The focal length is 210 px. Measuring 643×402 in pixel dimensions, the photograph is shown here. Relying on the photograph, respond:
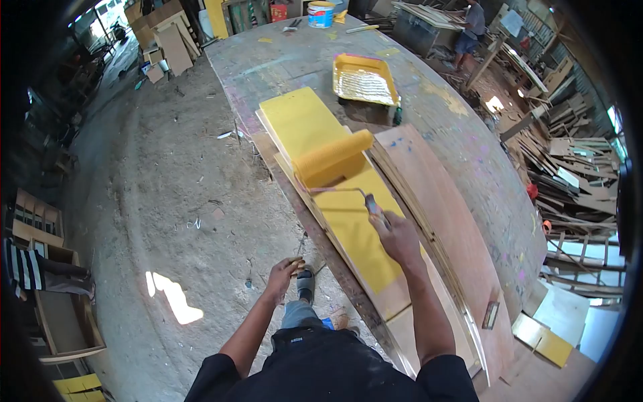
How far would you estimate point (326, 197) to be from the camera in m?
0.549

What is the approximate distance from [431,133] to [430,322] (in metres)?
0.788

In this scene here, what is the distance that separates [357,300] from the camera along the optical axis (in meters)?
0.584

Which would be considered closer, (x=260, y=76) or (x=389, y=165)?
(x=389, y=165)

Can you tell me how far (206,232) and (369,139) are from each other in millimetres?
1415

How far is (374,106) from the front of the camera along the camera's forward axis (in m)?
0.792

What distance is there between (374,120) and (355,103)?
0.108m

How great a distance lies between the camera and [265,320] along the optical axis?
444 millimetres

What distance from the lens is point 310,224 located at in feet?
2.084

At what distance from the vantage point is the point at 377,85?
2.635ft

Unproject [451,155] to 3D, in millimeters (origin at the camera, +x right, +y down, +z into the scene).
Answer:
(592, -243, 760)

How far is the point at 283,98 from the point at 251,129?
0.190 metres

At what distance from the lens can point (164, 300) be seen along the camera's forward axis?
1.191m

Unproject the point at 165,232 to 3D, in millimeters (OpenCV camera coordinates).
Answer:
(-1294, 196, 1376)

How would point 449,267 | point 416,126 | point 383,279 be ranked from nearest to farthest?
point 383,279, point 449,267, point 416,126

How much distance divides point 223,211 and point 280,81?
107.5cm

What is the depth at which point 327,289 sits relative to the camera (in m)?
1.354

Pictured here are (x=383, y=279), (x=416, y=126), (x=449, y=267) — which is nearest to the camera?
(x=383, y=279)

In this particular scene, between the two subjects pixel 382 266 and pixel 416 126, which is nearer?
pixel 382 266

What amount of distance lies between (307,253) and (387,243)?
102.7 centimetres

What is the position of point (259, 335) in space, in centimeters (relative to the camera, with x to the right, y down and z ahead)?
(-14.3, 30.4, 41.6)

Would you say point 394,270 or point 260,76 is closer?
point 394,270

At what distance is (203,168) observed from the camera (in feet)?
5.166
